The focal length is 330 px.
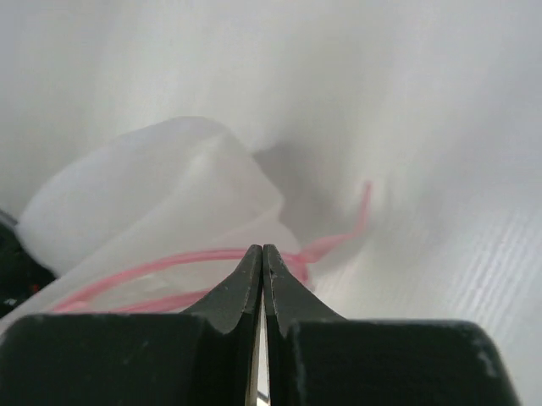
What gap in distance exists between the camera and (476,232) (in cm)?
23.4

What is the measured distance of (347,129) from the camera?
0.27 metres

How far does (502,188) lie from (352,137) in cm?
11.1

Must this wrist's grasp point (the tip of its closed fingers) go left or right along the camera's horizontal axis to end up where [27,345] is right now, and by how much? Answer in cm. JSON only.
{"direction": "left", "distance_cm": 2.0}

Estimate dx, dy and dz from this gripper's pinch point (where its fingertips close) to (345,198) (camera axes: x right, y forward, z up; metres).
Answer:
(0.065, 0.121, 0.026)

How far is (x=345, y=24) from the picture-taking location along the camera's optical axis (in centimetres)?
26.4

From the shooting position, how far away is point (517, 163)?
0.730ft

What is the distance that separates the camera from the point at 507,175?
225mm

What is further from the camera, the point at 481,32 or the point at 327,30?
the point at 327,30

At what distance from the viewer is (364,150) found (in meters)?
0.26

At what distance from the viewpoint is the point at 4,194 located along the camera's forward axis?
0.46 metres

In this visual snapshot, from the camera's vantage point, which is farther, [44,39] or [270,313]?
[44,39]

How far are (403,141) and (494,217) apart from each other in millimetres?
83

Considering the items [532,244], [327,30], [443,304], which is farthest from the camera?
[327,30]

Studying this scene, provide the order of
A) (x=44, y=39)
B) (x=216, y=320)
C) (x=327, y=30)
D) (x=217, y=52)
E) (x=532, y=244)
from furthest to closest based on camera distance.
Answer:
(x=44, y=39)
(x=217, y=52)
(x=327, y=30)
(x=532, y=244)
(x=216, y=320)

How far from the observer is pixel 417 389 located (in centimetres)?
3.0

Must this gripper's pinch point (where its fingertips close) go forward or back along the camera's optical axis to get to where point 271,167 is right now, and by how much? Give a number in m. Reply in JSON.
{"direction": "forward", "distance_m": 0.146}

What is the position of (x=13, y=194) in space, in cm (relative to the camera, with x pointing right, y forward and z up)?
(-35.1, 44.8, 1.5)

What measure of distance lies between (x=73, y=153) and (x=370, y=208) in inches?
13.83

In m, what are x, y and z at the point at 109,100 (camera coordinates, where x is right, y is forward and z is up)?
(-0.181, 0.370, 0.119)

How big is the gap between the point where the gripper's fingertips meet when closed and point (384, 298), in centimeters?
15.6

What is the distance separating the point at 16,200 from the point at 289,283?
1.627 feet

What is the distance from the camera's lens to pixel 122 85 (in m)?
0.36

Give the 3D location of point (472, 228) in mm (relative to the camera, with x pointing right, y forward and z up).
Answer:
(144, 235, -16)

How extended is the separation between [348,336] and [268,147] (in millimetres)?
271

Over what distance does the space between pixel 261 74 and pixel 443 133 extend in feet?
0.52

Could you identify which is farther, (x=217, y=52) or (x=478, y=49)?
(x=217, y=52)
